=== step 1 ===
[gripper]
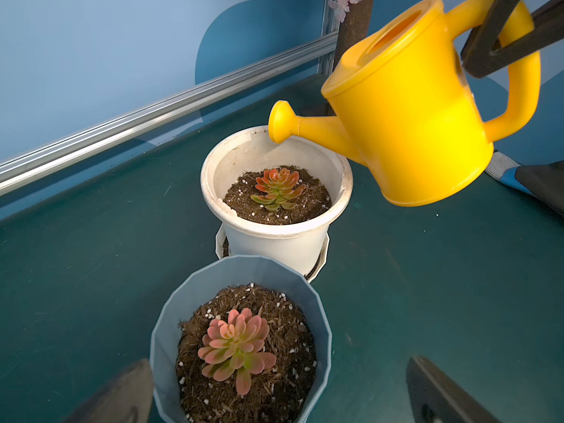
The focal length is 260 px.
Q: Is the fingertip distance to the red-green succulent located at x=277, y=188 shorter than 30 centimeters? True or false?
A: True.
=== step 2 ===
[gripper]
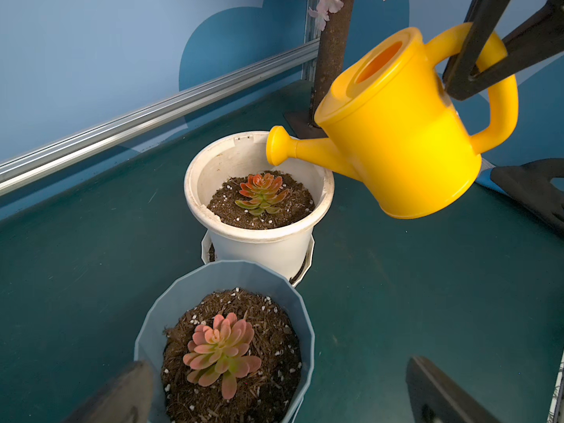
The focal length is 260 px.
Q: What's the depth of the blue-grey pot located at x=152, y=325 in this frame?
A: The depth is 21.6 centimeters.
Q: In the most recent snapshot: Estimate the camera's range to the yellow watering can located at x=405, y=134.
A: Somewhere near 19.5 centimeters.
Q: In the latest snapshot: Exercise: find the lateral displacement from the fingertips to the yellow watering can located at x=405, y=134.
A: Approximately 9.3 centimeters to the right.
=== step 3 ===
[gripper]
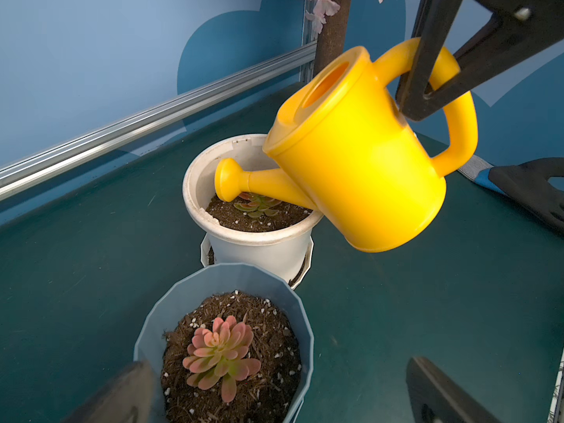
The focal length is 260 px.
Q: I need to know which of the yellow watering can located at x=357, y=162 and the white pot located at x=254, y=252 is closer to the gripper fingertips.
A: Closer one's the yellow watering can.
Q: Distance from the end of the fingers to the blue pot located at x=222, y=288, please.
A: Estimated at 18.1 centimeters.
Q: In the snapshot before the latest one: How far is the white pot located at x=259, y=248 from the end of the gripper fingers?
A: 16.6 centimeters in a straight line.
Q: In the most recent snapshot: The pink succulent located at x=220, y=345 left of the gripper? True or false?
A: True.
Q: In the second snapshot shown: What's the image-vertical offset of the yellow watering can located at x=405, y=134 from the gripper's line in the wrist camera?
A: 4.7 centimeters up.
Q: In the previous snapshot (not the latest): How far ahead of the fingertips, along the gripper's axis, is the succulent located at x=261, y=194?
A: About 22.8 centimeters, forward only.
